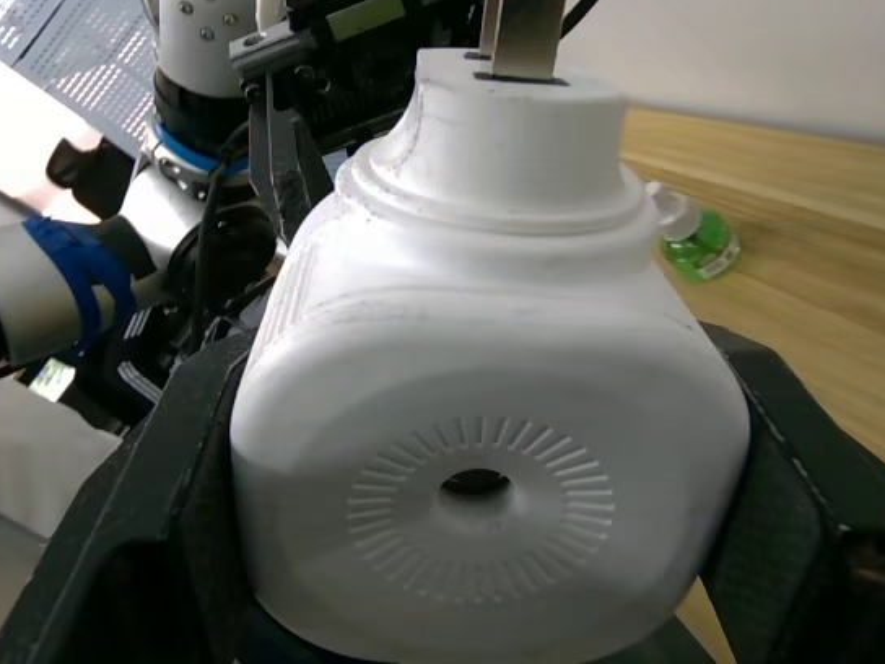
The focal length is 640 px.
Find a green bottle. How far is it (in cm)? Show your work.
Location: (701, 244)
Opposite edges: (663, 249), (708, 210)
Apparent span = sqrt((708 - 663)^2 + (249 - 210)^2) = 60 px
Real span: about 3.9 cm
Distance = focal length * real span / apparent span = 640 * 3.9 / 60 = 41.6 cm
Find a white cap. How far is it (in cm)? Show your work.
Location: (680, 215)
Opposite edges: (669, 188), (686, 237)
Apparent span = sqrt((686 - 669)^2 + (237 - 188)^2) = 52 px
Real span: about 3.5 cm
Distance = focal length * real span / apparent span = 640 * 3.5 / 52 = 43.1 cm
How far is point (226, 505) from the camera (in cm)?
7.0
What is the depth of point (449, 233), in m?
0.06
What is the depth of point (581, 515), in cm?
7.1
